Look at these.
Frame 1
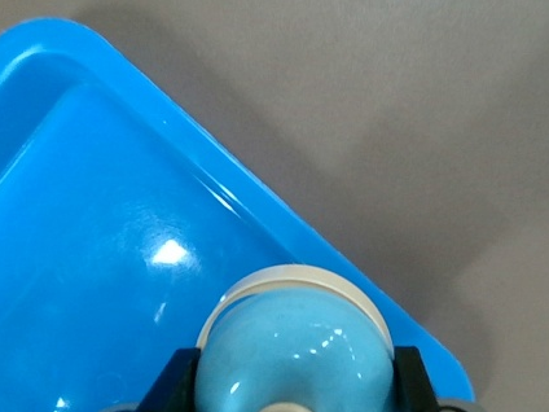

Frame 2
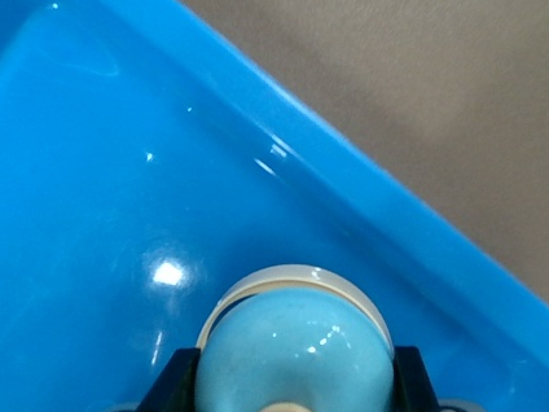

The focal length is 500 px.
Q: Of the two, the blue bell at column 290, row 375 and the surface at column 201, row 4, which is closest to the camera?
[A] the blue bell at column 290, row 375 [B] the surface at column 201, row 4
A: [A]
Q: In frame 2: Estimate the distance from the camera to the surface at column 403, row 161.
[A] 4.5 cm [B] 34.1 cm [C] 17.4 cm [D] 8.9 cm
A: [C]
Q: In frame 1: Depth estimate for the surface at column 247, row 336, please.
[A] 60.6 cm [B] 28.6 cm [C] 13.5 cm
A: [C]
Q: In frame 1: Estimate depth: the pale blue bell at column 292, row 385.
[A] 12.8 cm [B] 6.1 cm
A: [A]
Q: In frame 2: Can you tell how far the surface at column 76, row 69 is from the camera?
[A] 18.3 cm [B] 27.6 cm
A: [A]
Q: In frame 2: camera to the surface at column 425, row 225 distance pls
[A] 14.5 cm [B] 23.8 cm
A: [A]
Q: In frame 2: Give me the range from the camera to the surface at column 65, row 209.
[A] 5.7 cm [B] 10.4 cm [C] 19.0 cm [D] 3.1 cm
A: [C]
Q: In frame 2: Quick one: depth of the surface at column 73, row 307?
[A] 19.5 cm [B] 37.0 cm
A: [A]
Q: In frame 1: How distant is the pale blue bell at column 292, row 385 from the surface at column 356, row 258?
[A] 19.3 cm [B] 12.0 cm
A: [B]
